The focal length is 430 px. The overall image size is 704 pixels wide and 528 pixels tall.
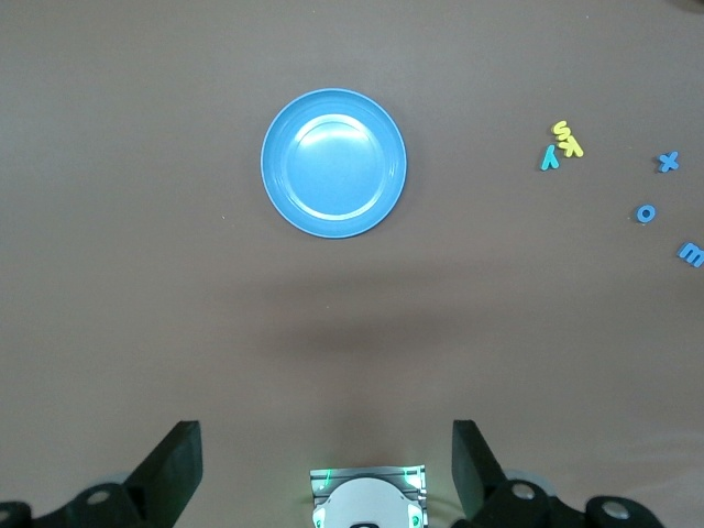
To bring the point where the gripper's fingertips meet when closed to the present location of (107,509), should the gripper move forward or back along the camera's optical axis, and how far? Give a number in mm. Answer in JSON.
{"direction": "back", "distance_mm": 66}

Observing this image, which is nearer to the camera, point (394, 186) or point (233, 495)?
point (394, 186)

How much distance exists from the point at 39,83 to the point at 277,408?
0.58 metres

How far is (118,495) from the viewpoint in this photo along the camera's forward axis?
0.10 metres

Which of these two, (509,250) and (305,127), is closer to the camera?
(305,127)

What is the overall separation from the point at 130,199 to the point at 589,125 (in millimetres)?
655

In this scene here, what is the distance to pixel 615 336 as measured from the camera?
2.135 feet

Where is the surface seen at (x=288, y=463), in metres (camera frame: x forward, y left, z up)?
(0.719, 0.113, -0.330)

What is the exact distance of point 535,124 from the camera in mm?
580

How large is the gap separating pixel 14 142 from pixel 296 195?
40.7 centimetres

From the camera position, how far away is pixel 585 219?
609 mm

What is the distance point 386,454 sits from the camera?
0.71m

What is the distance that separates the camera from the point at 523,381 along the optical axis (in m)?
0.67

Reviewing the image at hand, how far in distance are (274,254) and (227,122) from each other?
0.641 ft

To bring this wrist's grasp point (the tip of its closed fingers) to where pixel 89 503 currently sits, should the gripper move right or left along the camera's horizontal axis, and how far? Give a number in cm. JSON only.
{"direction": "left", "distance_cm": 5.3}

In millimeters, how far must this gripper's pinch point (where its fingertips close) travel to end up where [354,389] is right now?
533

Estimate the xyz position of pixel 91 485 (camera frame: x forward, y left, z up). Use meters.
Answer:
(0.738, 0.460, -0.379)

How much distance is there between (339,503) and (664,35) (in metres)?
0.82

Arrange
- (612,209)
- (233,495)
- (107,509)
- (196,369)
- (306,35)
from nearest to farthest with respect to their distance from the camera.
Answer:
(107,509) → (306,35) → (612,209) → (196,369) → (233,495)

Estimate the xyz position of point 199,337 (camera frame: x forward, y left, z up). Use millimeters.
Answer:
(665, 243, -107)

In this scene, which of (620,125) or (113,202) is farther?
(113,202)

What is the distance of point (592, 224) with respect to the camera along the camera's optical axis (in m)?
0.61

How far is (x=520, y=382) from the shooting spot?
2.206ft

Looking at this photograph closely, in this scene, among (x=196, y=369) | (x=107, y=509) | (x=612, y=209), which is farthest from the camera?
(x=196, y=369)

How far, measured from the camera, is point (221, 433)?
70.7 centimetres

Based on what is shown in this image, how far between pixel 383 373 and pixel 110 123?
54.0 centimetres

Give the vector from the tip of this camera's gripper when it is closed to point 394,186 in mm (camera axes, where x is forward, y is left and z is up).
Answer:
(423, -64, 176)
